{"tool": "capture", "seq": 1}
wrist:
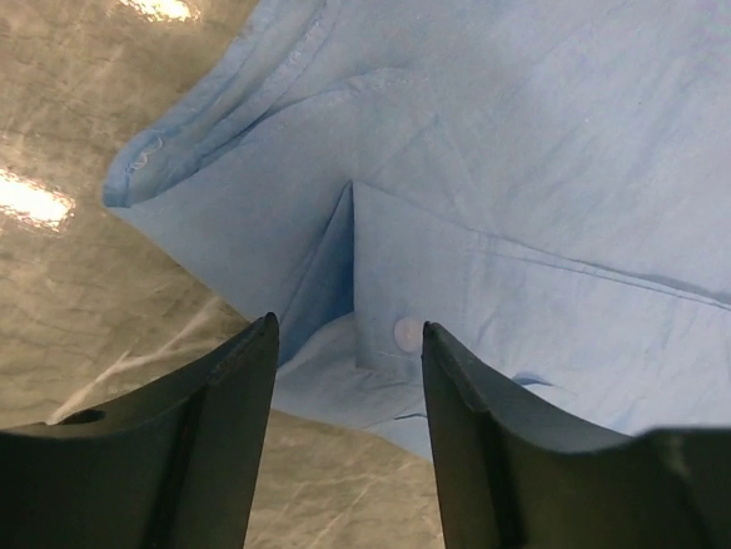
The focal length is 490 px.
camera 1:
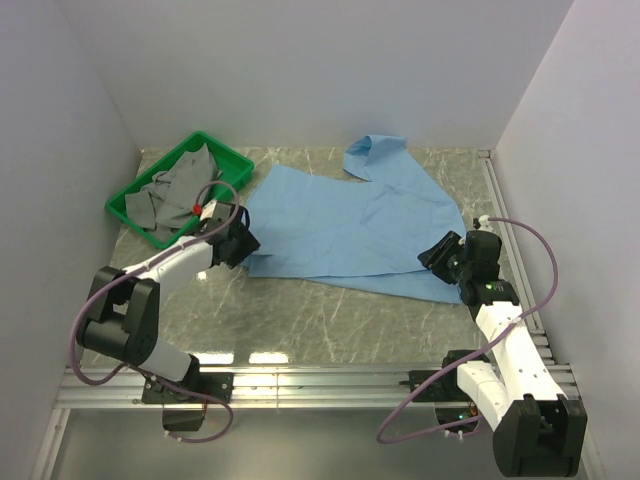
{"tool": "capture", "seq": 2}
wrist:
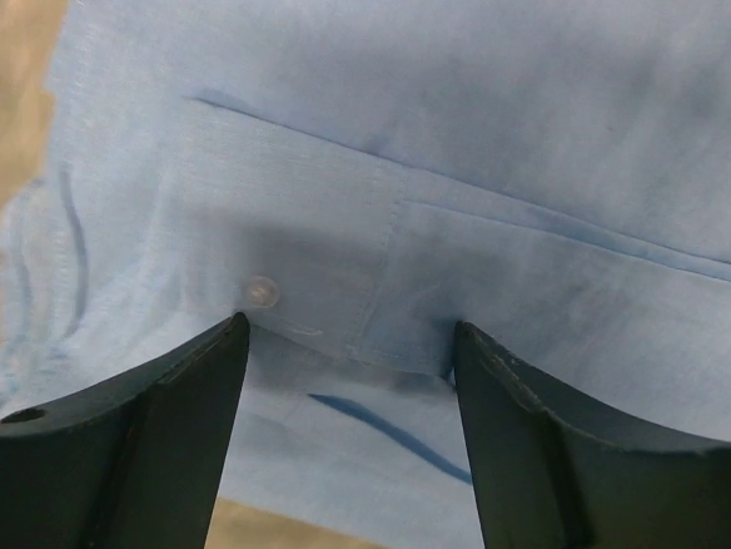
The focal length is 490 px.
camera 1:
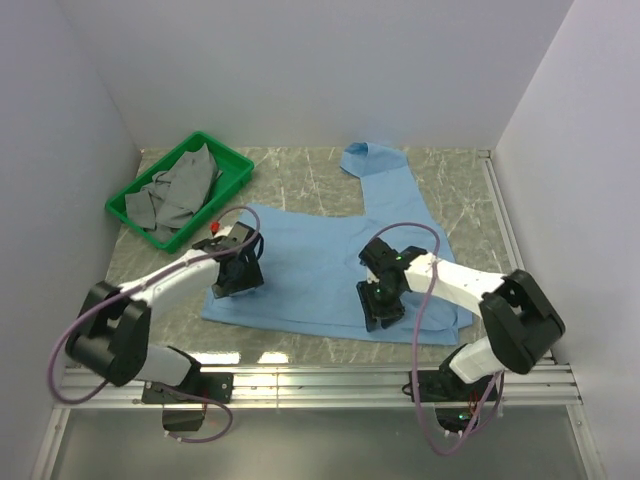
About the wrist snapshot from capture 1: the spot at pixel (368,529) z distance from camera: 248 millimetres.
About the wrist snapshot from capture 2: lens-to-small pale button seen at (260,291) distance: 153 millimetres.
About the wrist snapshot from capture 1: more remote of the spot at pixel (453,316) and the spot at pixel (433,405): The spot at pixel (453,316).
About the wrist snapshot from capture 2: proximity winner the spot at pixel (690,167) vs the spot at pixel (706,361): The spot at pixel (690,167).
